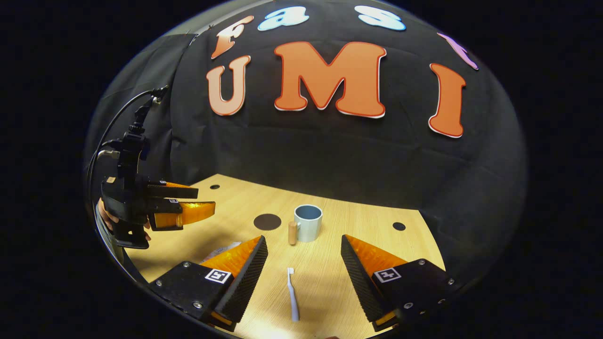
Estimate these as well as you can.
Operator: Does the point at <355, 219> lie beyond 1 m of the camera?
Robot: no
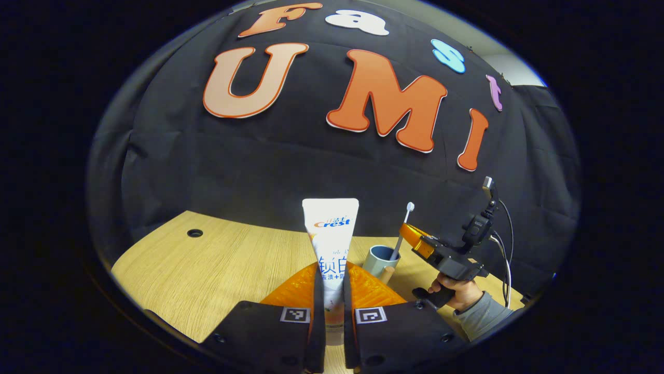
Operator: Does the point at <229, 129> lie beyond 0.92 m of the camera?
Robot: no
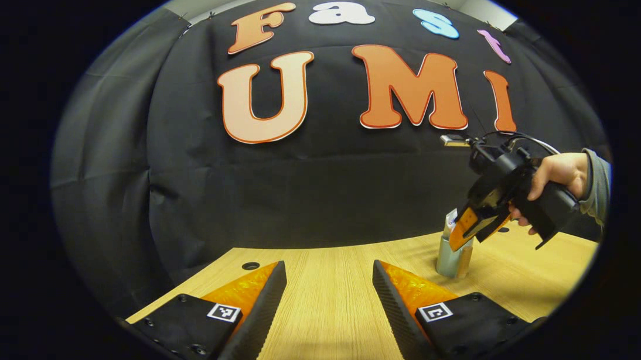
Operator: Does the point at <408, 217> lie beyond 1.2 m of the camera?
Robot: no
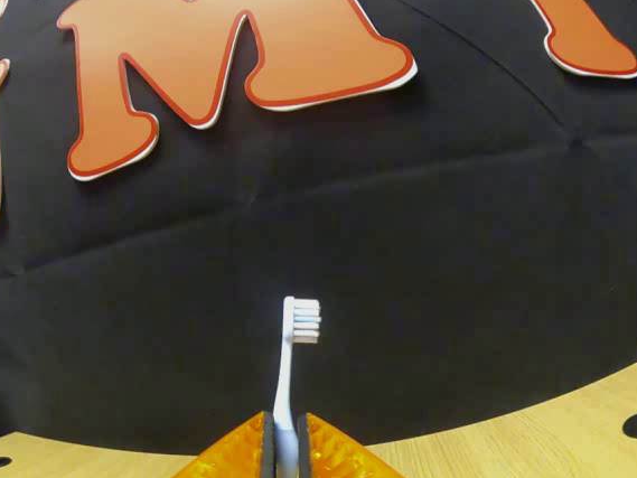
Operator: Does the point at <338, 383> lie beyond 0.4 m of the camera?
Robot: no
